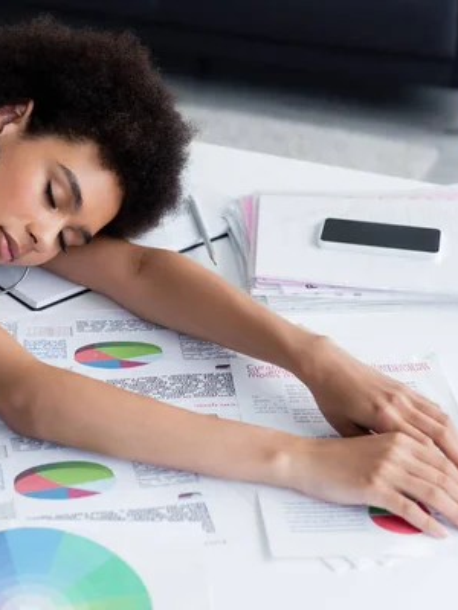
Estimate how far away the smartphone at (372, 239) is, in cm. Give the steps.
Edge pixels: (319, 231), (441, 243)
Real size across the line of sight: about 14.2 cm
Size in the image = sqrt((441 - 319)^2 + (243 - 231)^2) = 123 px
Focal length: about 1100 px
Depth = focal length * real size / size in the image = 1100 * 14.2 / 123 = 127.0 cm
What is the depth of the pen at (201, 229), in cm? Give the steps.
Edge pixels: (188, 194), (216, 265)
Real size across the line of sight: about 9.5 cm
Size in the image = sqrt((216 - 188)^2 + (265 - 194)^2) = 76 px
Depth = focal length * real size / size in the image = 1100 * 9.5 / 76 = 137.5 cm
